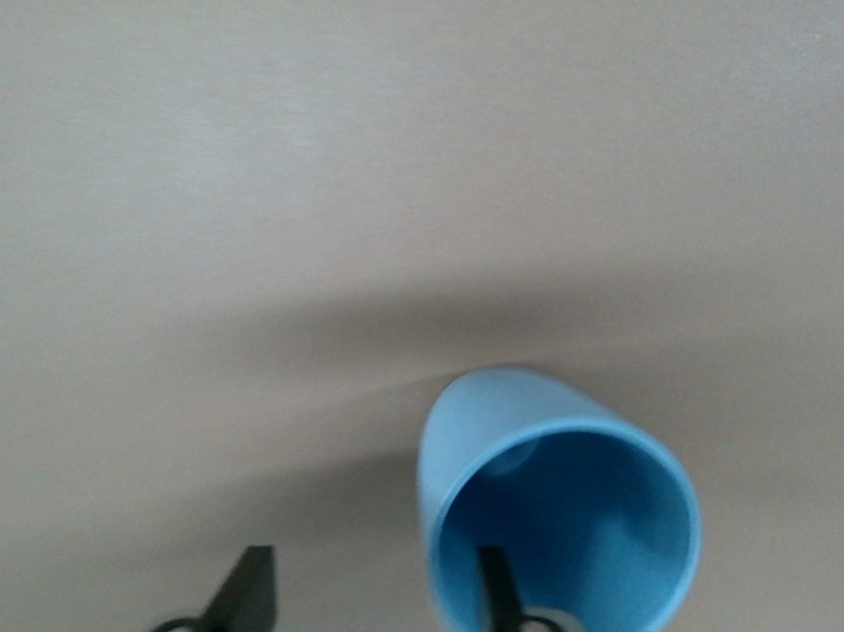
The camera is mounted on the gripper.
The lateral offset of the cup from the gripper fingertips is 6.2 cm right.
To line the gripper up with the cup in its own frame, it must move 0.4 cm up.
